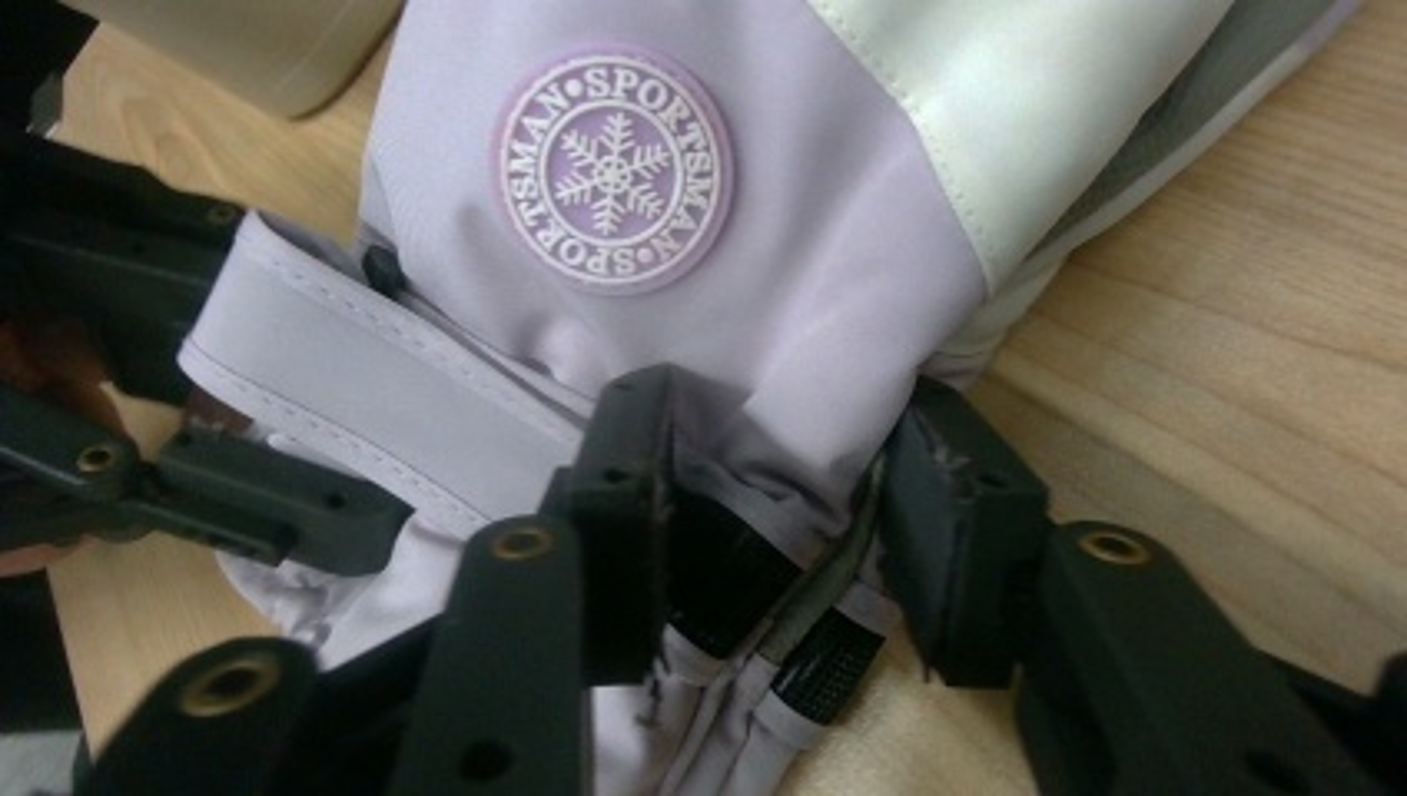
From the image, the width of the round snowflake badge is estimated at 29 mm.
Along the camera's viewing axis, the round snowflake badge is 87 mm out.
